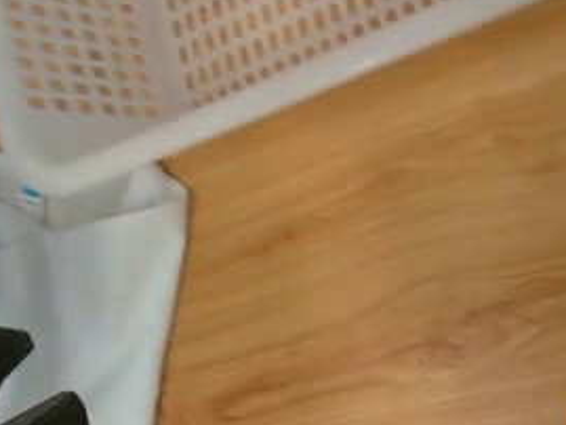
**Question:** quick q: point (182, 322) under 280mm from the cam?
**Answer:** nope

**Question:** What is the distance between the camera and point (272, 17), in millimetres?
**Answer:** The camera is 446mm from point (272, 17).

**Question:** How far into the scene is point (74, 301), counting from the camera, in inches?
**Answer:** Around 20.1in.

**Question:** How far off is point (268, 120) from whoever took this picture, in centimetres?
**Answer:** The camera is 45.1cm from point (268, 120).

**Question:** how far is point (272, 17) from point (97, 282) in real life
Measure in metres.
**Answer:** 0.190m or so.

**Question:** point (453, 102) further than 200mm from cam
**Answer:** yep

